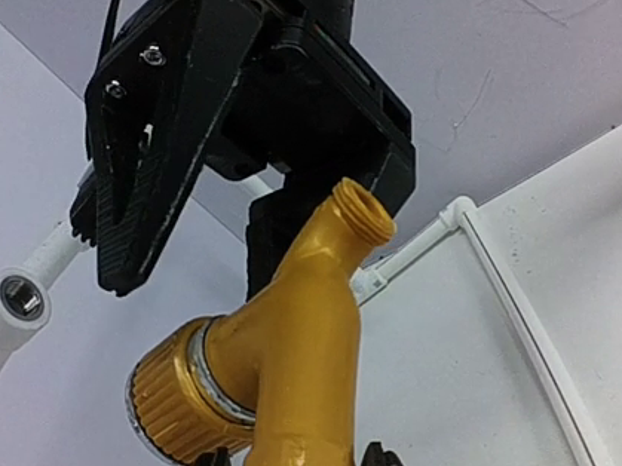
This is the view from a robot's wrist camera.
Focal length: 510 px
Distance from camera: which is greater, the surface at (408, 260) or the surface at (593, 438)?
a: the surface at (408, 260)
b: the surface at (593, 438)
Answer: a
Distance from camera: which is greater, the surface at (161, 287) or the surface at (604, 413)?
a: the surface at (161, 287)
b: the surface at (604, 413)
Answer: a
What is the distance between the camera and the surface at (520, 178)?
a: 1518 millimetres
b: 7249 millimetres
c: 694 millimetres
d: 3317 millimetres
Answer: c
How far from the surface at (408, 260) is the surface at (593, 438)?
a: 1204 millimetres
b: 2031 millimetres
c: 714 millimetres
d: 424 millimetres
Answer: d
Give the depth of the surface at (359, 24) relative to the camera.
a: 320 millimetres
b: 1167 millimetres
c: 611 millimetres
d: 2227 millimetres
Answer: c
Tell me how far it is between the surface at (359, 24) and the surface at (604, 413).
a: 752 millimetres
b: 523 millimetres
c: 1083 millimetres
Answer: b
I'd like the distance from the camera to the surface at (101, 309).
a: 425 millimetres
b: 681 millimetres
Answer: b
